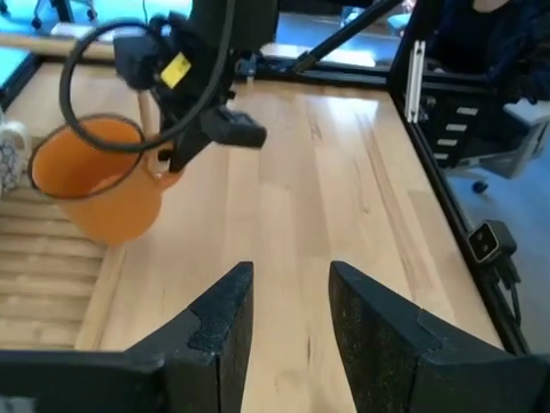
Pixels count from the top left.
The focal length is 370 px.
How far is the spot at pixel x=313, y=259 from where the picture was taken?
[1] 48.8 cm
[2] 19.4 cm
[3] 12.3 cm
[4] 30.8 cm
1
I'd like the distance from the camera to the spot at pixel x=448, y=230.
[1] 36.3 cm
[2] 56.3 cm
2
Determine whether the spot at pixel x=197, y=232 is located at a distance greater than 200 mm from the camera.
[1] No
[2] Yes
2
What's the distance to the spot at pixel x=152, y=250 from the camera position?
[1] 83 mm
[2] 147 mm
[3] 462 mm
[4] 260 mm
3
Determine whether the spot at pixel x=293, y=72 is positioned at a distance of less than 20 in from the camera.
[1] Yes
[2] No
2
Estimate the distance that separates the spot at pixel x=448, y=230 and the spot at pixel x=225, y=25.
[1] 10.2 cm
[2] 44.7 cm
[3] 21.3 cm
2
